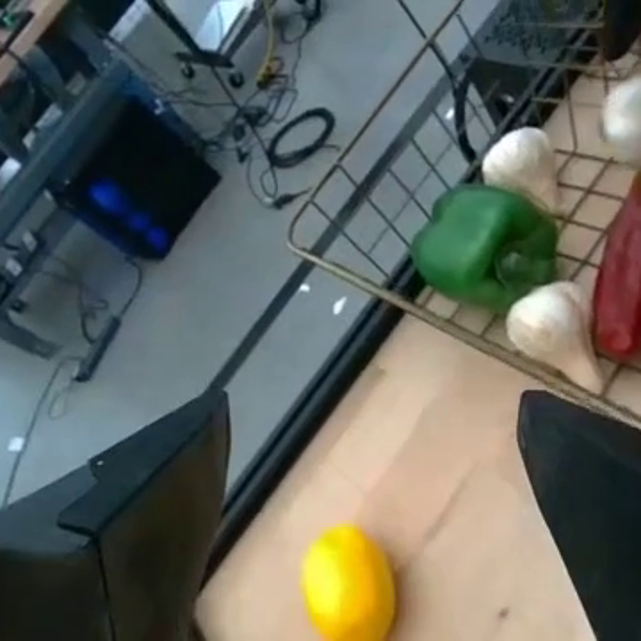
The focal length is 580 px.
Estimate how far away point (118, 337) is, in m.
2.32
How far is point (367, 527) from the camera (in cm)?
36.5
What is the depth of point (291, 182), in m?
2.12
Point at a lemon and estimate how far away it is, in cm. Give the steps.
Location: (349, 577)
Edge pixels: (301, 582), (396, 582)
Apparent span = 396 − 301 = 95 px
Physical span ≈ 5.2 cm
Depth = focal length × physical span / apparent span = 580 × 5.2 / 95 = 31.7 cm
